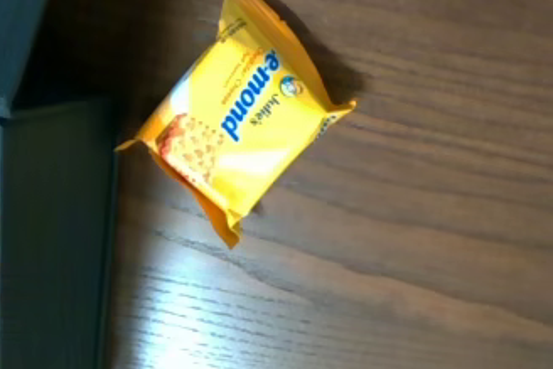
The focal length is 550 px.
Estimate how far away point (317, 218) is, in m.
0.23
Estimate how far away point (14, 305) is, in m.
0.17
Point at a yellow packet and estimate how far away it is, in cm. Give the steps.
Location: (246, 110)
Edges: (178, 179), (298, 42)
Apparent size = √((298 − 178)² + (179 − 42)²) = 182 px
Actual size ≈ 6.8 cm
Distance = focal length × actual size / apparent size = 550 × 6.8 / 182 = 20.5 cm
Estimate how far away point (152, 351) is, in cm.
25.9
